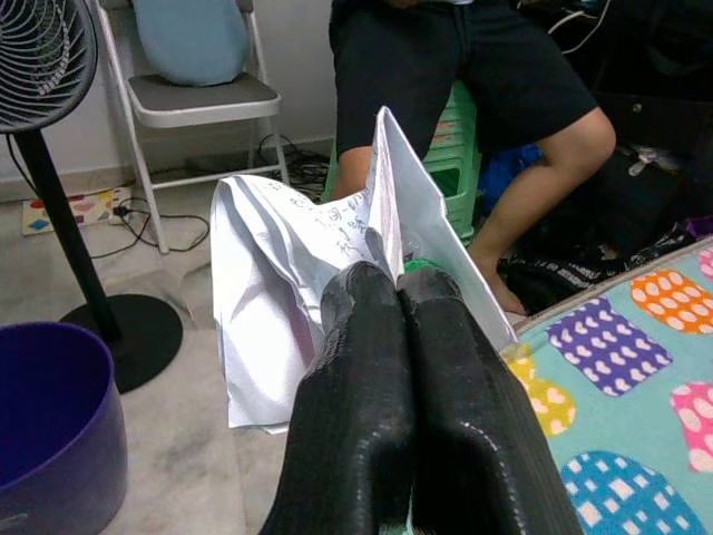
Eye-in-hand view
### Is the spot at pixel (694, 506) at a shallower depth than the spot at pixel (445, 144)?
yes

### Does the spot at pixel (223, 21) lie farther from the camera than the spot at pixel (560, 348)?
yes

### Which of these is closer to the viewer: the spot at pixel (651, 109) or the spot at pixel (429, 200)?
Looks like the spot at pixel (429, 200).

### Has the spot at pixel (658, 236) got more than 1.9 metres of space between it and the camera?
no

